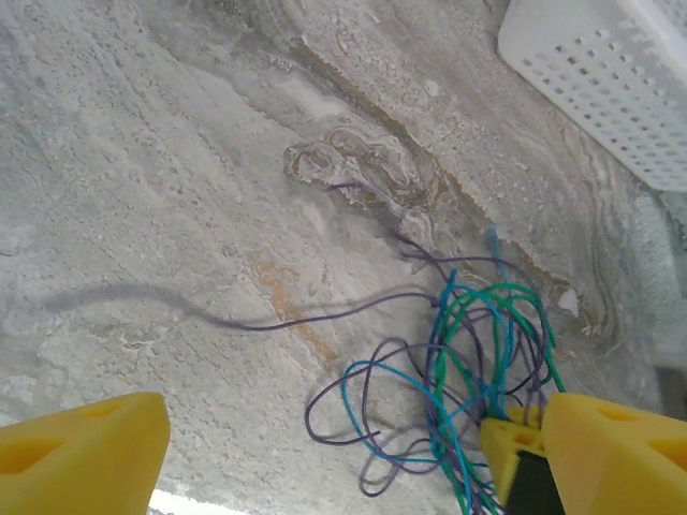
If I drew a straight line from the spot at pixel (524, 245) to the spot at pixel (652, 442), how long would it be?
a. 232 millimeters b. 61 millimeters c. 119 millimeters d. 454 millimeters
a
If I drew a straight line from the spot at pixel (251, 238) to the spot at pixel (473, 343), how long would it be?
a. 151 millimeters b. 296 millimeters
a
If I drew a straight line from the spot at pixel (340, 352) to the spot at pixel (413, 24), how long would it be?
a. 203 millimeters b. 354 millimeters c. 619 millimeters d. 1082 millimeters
a
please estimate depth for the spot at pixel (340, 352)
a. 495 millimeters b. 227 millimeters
b
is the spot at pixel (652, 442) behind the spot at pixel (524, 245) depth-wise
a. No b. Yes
a
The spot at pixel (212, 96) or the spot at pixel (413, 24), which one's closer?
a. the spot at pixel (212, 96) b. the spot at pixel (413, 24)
a
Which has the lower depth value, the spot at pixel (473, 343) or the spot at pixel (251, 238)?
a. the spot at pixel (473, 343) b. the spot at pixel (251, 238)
b
